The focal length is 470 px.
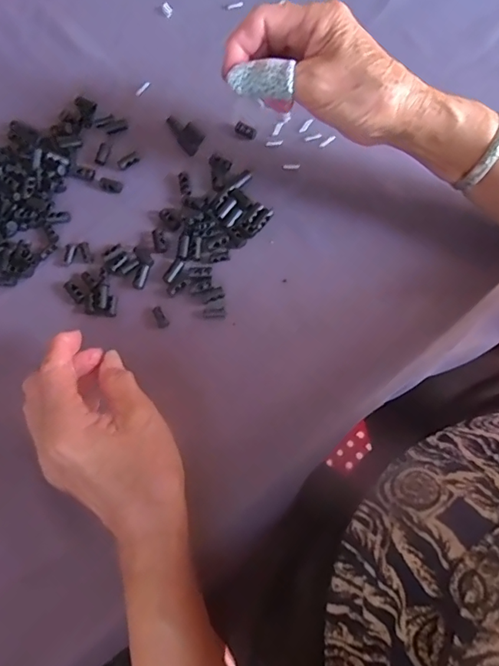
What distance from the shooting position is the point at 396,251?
14.40 inches

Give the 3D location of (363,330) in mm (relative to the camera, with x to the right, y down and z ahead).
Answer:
(85, -3, 360)

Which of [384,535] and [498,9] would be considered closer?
[384,535]

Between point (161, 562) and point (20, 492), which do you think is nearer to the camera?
point (161, 562)

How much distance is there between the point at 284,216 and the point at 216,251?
61mm

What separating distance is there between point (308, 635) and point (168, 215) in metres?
0.368

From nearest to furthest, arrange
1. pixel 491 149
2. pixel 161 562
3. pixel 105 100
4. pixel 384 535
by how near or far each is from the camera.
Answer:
pixel 161 562 < pixel 491 149 < pixel 384 535 < pixel 105 100

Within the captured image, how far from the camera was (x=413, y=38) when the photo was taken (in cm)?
42.0

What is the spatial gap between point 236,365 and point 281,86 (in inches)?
7.53

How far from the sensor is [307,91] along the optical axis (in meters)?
0.283

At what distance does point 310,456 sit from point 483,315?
185 mm

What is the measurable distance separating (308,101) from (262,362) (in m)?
0.182

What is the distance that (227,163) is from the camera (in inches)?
15.06

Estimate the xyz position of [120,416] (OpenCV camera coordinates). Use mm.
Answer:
(-78, 49, 287)

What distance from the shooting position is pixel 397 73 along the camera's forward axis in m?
0.279

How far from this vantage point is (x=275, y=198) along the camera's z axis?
37.2 cm

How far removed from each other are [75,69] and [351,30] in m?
0.271

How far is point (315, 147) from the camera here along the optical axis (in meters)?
0.387

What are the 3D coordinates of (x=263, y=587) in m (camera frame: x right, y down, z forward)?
(0.012, 0.220, 0.435)

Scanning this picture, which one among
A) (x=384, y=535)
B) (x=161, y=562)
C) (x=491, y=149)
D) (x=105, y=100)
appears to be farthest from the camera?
(x=105, y=100)

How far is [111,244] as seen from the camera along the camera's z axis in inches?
14.49

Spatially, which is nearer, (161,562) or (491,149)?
(161,562)

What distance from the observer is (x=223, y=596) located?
424mm
